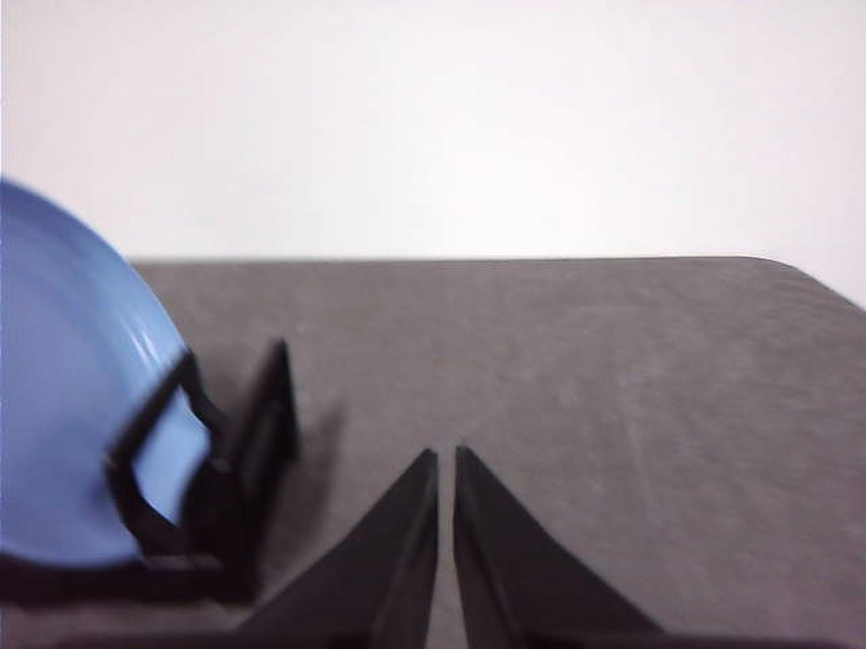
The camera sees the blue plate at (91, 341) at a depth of 14.1 inches.
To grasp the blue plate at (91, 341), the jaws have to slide left.
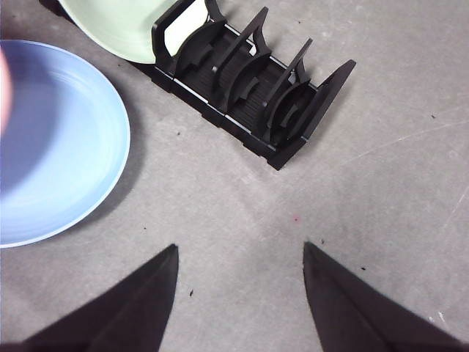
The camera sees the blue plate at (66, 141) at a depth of 12.7 inches.
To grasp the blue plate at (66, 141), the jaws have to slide left.
